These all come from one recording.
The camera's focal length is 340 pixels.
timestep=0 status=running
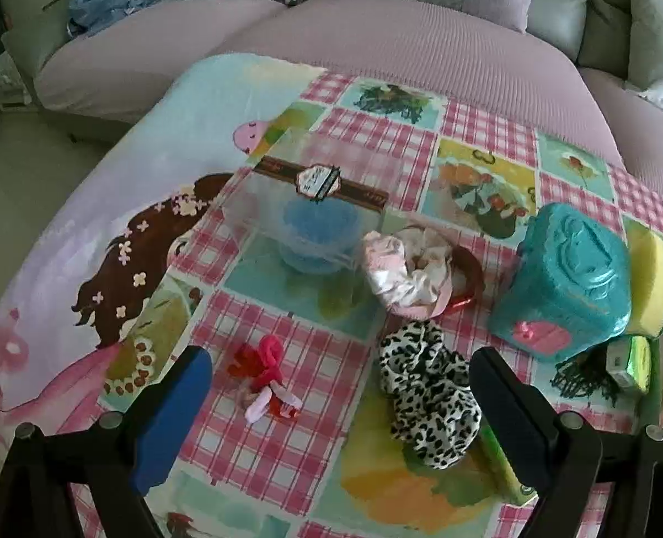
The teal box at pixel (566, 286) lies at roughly 6.0 inches from the camera.
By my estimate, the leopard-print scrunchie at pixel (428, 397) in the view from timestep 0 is 7.3 inches from the camera.
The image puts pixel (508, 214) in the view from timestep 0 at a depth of 11.2 inches.
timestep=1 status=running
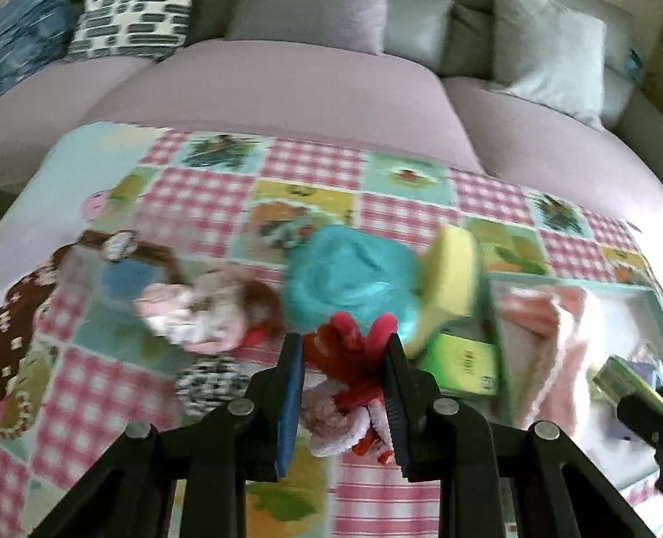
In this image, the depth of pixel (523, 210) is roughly 16.2 inches.
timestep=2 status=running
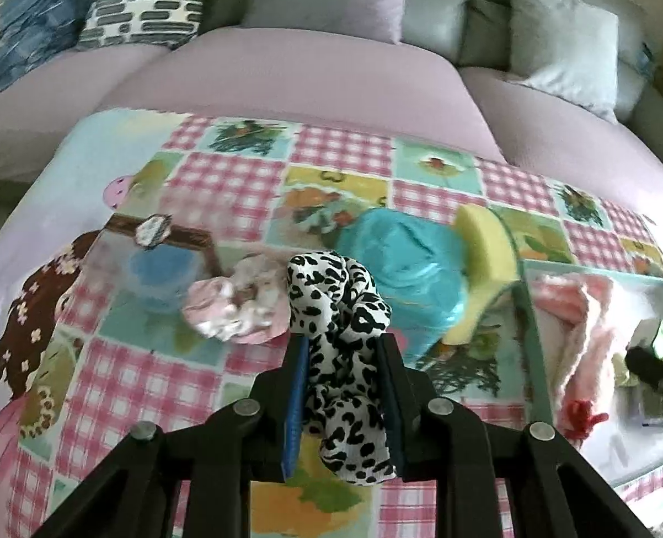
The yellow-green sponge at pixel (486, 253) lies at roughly 7.9 inches from the camera.
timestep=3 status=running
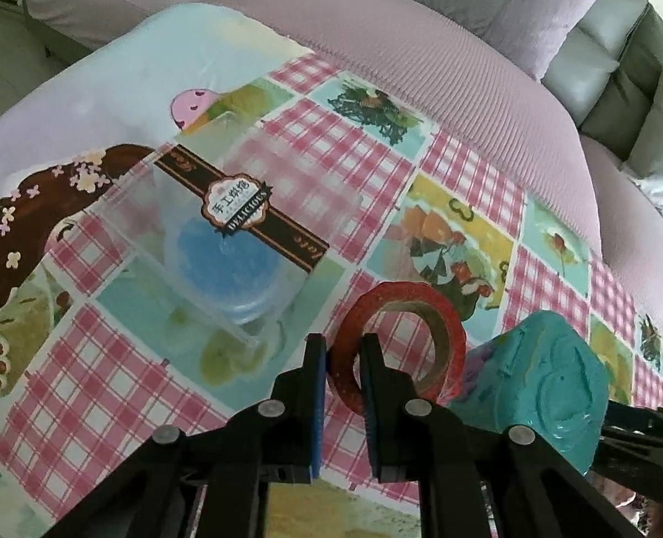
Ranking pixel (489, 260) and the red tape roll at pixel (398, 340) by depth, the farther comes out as pixel (489, 260).
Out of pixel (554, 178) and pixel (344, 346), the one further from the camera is pixel (554, 178).
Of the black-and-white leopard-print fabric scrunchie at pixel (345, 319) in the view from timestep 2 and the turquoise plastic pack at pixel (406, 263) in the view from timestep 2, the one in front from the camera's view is the black-and-white leopard-print fabric scrunchie.
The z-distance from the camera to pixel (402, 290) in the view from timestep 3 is 5.1 inches.
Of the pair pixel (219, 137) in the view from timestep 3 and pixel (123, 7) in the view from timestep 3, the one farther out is pixel (123, 7) in the view from timestep 3.
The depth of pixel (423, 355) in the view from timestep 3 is 8.3 inches.
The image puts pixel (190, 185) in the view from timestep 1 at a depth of 14.2 inches.
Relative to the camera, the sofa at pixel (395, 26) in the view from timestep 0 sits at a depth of 20.3 inches.
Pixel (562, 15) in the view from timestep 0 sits 21.9 inches from the camera.
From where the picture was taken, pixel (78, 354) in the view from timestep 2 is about 8.6 inches away.
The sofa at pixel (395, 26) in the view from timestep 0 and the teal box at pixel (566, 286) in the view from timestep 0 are 23.5 inches apart.
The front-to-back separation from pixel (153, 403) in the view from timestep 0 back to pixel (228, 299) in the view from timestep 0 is 6.5 inches.
